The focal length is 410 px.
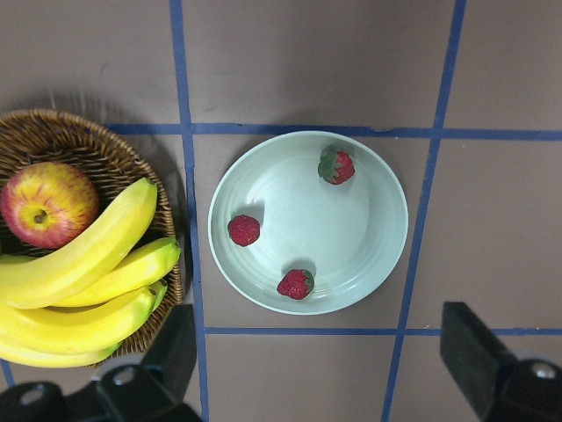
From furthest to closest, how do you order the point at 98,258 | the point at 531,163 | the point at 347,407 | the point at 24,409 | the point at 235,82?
the point at 347,407 > the point at 531,163 > the point at 235,82 > the point at 98,258 > the point at 24,409

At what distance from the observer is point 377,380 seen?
0.511 m

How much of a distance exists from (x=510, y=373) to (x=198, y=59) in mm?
333

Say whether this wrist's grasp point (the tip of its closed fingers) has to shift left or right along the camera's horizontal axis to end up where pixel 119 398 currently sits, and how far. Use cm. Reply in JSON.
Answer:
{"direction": "left", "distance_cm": 4.8}

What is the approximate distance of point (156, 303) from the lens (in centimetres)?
39.7

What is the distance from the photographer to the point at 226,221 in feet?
1.312

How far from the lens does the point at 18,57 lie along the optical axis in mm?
351

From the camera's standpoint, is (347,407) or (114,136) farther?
(347,407)

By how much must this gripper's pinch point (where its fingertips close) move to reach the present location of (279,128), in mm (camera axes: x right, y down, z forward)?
(-19, -114, 221)

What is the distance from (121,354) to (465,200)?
0.399 m

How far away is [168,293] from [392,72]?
303mm

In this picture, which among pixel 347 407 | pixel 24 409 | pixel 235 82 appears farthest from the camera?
pixel 347 407

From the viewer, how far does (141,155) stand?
38.7 centimetres

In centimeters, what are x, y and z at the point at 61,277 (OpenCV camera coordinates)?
(-18.5, 5.5, 33.5)

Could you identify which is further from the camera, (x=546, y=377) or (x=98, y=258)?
(x=98, y=258)

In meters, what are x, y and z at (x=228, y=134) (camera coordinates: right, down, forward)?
(-0.055, -0.070, 0.381)

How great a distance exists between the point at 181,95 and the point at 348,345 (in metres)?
0.333

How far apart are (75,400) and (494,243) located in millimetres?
435

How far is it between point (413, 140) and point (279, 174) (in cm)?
13.0

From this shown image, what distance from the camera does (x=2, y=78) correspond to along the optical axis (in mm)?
358

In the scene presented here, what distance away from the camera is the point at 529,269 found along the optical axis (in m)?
0.452

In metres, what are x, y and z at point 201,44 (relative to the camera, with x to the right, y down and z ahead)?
(-0.074, -0.141, 0.350)

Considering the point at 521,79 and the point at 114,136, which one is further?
the point at 521,79

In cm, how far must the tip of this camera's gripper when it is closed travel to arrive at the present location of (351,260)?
27.9

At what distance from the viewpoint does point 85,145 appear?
1.207ft

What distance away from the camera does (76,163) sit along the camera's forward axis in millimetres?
379

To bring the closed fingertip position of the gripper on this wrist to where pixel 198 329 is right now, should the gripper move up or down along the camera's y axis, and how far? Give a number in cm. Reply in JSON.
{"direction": "down", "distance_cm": 9.9}
